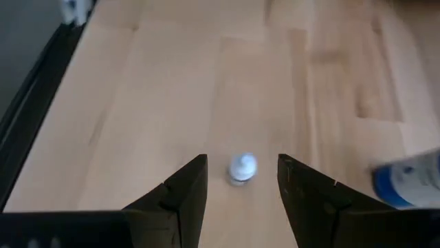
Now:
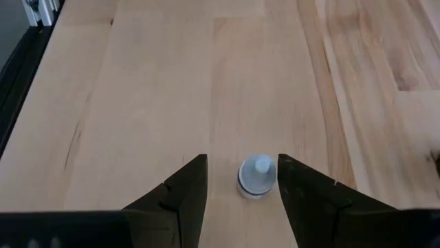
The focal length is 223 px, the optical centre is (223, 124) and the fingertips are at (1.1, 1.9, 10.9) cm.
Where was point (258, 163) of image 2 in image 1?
[244, 158]
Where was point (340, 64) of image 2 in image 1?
[316, 89]
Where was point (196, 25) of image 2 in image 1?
[208, 42]
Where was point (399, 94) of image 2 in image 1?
[356, 119]
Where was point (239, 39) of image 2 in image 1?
[241, 59]
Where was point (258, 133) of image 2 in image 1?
[246, 137]
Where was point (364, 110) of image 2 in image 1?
[327, 129]
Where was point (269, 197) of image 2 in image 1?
[250, 185]
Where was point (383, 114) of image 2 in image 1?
[341, 134]
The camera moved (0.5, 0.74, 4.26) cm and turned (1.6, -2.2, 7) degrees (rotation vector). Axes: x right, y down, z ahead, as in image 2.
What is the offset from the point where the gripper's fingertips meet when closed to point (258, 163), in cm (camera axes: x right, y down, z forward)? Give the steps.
Same point in image 1: (244, 158)
Lens distortion: small
Corrected for the turn = (244, 158) rotated by (-1.6, 2.2, -7) degrees = (257, 161)
Shift in y = 161 − 163 = -2 px, too small to triangulate
Depth ≈ 10.1 cm
Right of the camera = (x − centre x) × depth / focal length = (258 − 223) × 10.1 / 223 = 1.6 cm
Down from the camera = (y − centre y) × depth / focal length = (163 − 124) × 10.1 / 223 = 1.8 cm
Offset = (right, down, depth) − fingertips = (1.6, 1.8, 10.1) − (1.1, 1.9, 10.9) = (0.5, -0.1, -0.8) cm
If I closed now, would that point be between the fingertips? yes
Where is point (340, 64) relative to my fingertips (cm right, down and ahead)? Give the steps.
Same point in image 1: (316, 89)
Lens distortion: small
Corrected for the turn = (316, 89) rotated by (-1.6, 2.2, -7) degrees = (321, 83)
Shift in x = 321 − 340 = -19 px
Pixels from centre = 321 − 223 = 98 px
Depth = (focal length × move right − pixels from centre × move ahead) / shift = (223 × 0.5 − 98 × 4.26) / (-19) = (111.5 − 417.48) / (-19) = -305.98 / (-19) = 16.1 cm
Right of the camera ≈ 8.6 cm
Down from the camera ≈ -4.3 cm
Offset = (right, down, depth) − fingertips = (8.6, -4.3, 16.1) − (1.1, 1.9, 10.9) = (7.5, -6.2, 5.2) cm
If I closed now, would that point be between the fingertips? no
